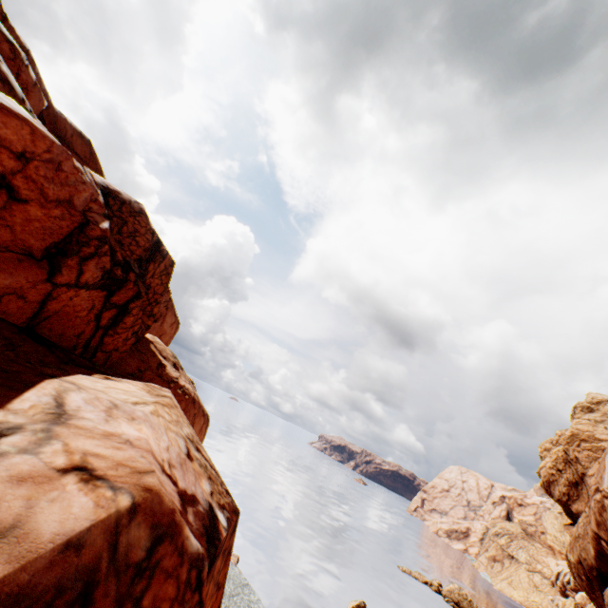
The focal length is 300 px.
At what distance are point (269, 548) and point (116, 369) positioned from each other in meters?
39.6

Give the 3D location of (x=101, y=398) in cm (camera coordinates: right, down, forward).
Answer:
(-470, 219, 705)

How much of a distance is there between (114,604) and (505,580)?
112196 mm

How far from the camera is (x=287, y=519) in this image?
55.9 m

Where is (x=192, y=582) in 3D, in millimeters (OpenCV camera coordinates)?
(-1866, 4661, 5082)

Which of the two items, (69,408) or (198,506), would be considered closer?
(69,408)

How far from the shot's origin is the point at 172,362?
23.6 meters

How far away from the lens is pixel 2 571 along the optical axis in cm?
332

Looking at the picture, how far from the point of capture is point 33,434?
5.11 meters

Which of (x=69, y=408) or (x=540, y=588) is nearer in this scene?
(x=69, y=408)

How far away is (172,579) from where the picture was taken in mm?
4789

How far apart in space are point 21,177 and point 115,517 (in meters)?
10.2

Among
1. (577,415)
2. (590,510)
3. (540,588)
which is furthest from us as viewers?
(540,588)

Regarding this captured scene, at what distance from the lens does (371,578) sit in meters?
47.6

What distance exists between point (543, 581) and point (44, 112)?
414 feet

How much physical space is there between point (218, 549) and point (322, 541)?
59.3 m

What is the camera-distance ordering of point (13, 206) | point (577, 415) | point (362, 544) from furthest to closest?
point (362, 544) > point (577, 415) > point (13, 206)

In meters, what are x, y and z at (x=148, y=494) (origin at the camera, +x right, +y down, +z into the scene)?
(-2.61, 3.20, 5.10)

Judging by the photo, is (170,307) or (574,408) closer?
(170,307)

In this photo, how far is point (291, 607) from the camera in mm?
31281

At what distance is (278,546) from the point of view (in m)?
43.5

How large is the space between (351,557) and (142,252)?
201 ft

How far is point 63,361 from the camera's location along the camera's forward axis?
9.02m
